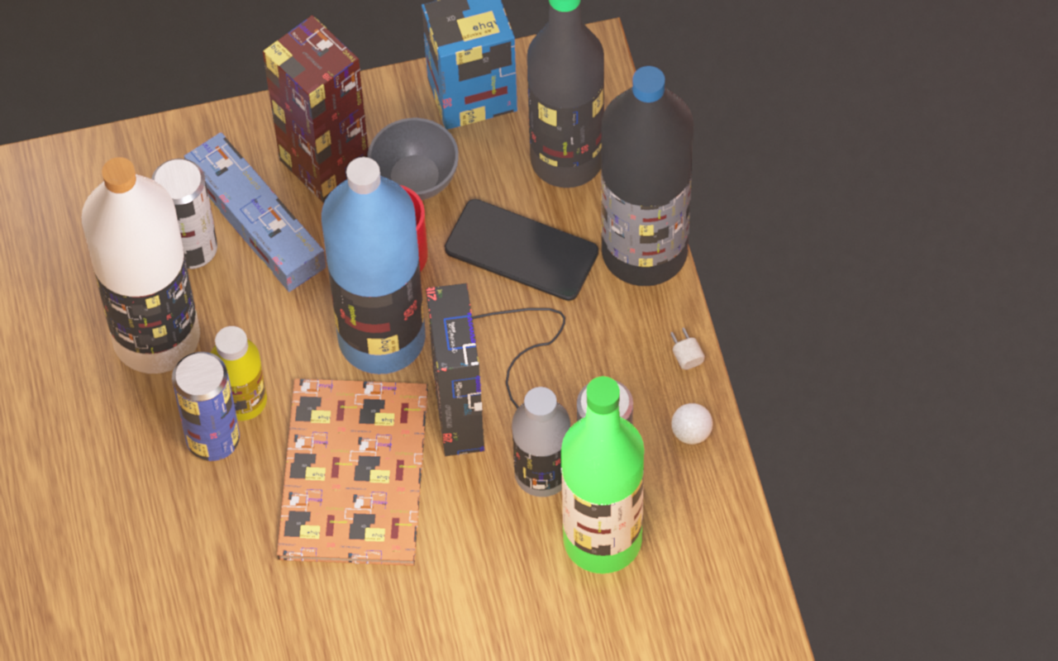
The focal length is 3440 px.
The physical width of the can @ (206, 406) comes out to 0.05 meters.
